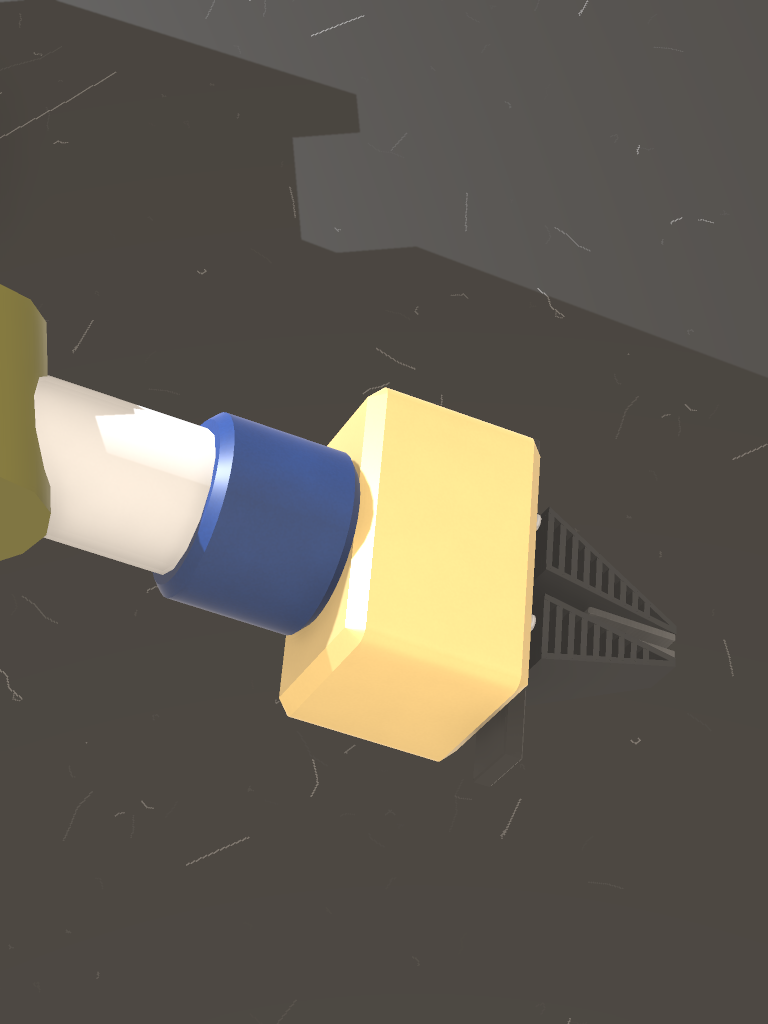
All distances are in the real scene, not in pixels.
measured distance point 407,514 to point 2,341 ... 122 millimeters.
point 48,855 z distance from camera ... 997 millimeters.
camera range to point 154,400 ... 1086 millimeters.
